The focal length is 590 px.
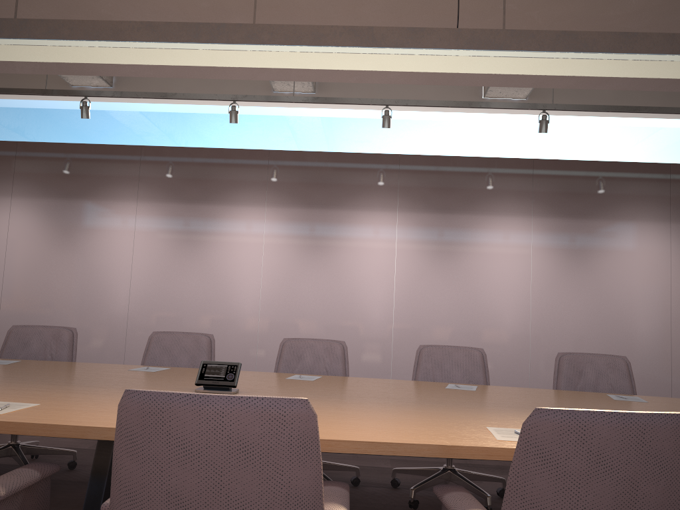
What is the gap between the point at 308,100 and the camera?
5.75 meters

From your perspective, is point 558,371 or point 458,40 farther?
point 558,371

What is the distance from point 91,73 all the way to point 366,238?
3342mm

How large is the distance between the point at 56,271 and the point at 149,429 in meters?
6.36

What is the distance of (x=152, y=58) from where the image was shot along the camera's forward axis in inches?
118

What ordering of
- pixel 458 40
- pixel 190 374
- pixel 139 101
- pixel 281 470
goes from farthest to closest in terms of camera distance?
pixel 139 101
pixel 190 374
pixel 458 40
pixel 281 470

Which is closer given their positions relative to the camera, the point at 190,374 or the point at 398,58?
the point at 398,58

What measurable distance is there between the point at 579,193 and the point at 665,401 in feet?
13.1

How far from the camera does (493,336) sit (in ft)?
22.0

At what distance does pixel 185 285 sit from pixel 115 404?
4.71 meters

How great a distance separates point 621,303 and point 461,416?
501 cm

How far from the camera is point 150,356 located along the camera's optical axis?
417cm

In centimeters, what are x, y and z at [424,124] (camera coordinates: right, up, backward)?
(104, 162, -732)

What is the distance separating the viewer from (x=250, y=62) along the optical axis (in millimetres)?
3008

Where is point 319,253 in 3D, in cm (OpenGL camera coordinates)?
(-24, 2, -689)

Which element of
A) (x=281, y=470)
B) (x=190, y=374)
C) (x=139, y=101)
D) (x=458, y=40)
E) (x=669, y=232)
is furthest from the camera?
(x=139, y=101)

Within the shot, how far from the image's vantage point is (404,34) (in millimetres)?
2835

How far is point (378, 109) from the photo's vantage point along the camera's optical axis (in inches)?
289

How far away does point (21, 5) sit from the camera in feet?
13.0

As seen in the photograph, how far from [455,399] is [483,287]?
4000 mm

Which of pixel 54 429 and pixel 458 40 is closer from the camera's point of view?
pixel 54 429

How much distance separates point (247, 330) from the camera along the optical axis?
6845mm

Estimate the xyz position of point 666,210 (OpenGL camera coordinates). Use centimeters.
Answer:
(374, 51, -674)
